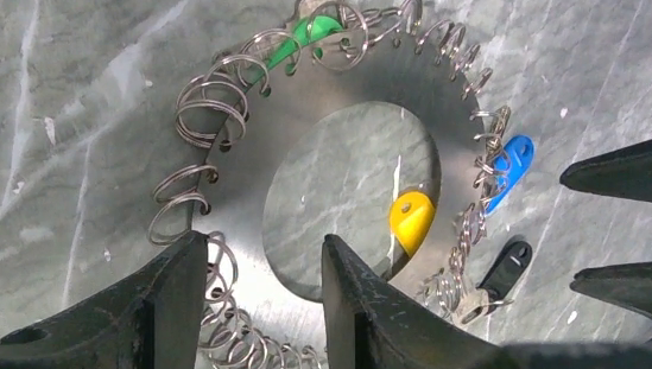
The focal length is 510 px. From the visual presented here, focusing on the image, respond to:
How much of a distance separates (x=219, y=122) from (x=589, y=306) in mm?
323

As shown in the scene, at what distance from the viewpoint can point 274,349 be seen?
0.213 m

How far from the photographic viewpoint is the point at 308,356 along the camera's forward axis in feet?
0.739

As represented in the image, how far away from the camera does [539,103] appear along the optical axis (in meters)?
0.271

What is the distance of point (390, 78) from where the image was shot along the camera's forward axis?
0.670 feet

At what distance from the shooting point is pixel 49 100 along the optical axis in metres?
0.140

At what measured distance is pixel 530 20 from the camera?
0.247m

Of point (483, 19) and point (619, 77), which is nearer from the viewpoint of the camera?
point (483, 19)

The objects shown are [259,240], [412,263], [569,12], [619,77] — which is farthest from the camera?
[619,77]

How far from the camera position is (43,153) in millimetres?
143

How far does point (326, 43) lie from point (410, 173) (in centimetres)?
7.9

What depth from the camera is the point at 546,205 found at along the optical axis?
0.306 metres

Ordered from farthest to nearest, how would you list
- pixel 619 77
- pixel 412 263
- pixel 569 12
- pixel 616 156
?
pixel 619 77 > pixel 569 12 > pixel 412 263 > pixel 616 156

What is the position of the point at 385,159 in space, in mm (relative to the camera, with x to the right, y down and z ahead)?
(25, -11, 221)

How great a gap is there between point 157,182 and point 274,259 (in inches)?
2.39

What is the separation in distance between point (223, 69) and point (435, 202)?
0.123 metres

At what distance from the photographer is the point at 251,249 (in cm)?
19.1

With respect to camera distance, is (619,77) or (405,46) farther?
(619,77)

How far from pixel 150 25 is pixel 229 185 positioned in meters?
0.059

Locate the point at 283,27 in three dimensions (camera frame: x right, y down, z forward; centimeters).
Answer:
(-1.5, -5.4, 17.5)

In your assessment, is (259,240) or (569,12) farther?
(569,12)

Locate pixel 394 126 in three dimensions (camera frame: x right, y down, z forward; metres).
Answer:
(0.028, -0.024, 0.218)

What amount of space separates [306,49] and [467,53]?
87mm
